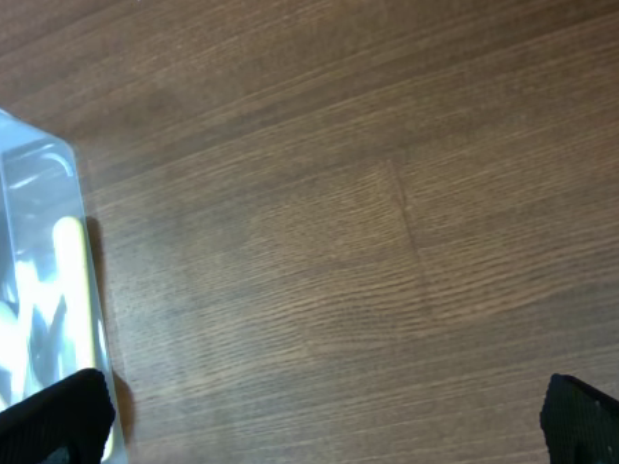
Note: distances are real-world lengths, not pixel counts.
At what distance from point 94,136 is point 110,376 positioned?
16.4 cm

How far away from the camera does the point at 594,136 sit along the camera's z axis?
0.771 ft

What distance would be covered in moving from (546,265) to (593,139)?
0.239 ft

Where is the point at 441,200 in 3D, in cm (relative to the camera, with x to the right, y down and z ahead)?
(7.6, -1.8, 25.3)

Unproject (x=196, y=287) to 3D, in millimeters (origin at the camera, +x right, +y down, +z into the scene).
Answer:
(-71, 35, 285)

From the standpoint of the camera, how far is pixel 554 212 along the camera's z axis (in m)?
0.24

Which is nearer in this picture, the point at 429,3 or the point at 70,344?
the point at 429,3

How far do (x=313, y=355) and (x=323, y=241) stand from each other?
0.220 ft

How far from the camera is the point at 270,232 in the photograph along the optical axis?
277 mm

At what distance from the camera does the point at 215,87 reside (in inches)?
11.77

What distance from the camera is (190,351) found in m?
0.28

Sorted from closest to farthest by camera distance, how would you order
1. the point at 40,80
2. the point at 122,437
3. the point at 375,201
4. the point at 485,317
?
1. the point at 485,317
2. the point at 375,201
3. the point at 122,437
4. the point at 40,80

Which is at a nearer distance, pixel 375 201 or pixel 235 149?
pixel 375 201

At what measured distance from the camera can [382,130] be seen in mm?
266

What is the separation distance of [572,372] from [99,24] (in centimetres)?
38.1

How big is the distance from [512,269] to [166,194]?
21.8cm

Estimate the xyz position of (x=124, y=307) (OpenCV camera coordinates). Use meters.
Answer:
(-0.120, 0.050, 0.297)

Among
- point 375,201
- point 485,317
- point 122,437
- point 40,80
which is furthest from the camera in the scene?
point 40,80

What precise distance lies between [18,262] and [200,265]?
0.438ft

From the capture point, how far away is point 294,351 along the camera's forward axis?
26.4 centimetres

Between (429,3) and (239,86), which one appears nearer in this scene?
(429,3)

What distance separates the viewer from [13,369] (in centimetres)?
30.3

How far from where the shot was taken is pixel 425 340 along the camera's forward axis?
9.68 inches
